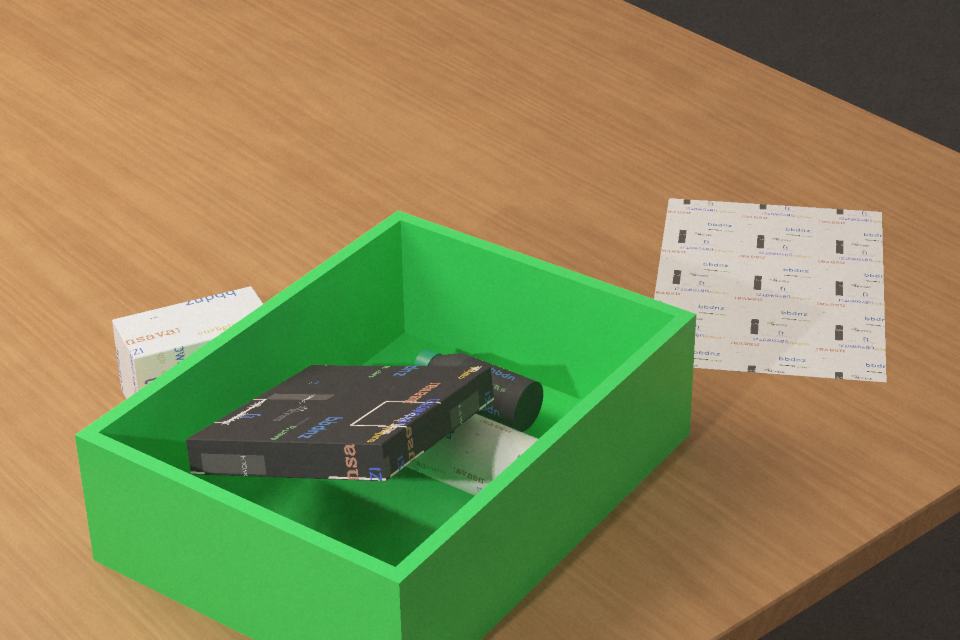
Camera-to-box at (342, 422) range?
1.49 m
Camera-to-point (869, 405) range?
1.73 m
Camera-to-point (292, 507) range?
1.62 m
